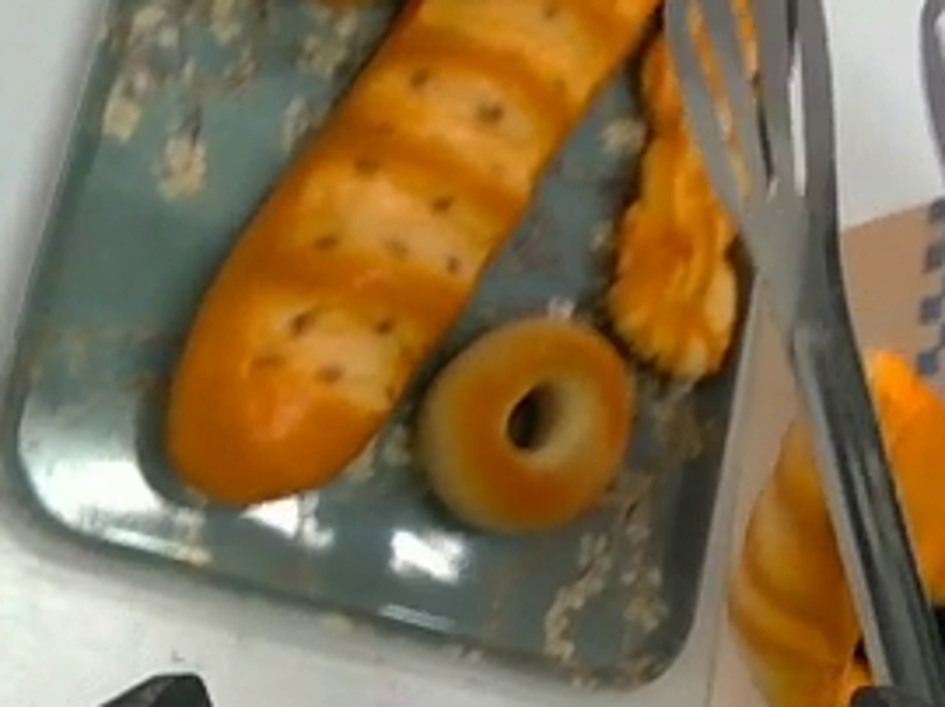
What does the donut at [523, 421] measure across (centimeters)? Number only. 9.1
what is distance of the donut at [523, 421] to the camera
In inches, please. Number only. 22.7
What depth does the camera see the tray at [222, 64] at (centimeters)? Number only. 54.1
